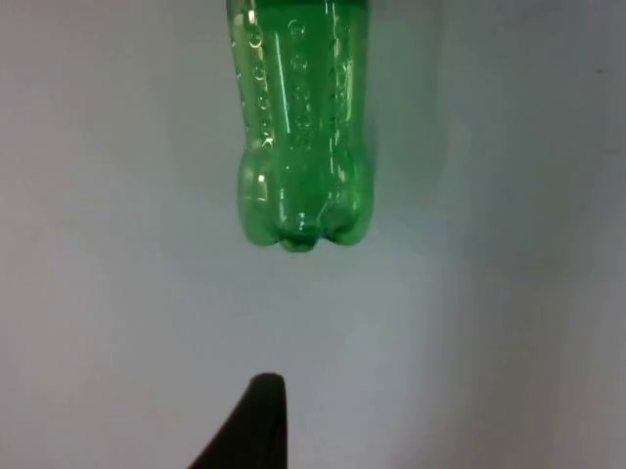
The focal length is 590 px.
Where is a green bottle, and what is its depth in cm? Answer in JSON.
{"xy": [298, 49], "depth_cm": 23.6}
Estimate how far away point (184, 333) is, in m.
0.326
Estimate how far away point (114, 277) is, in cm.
32.6
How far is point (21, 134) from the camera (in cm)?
31.9
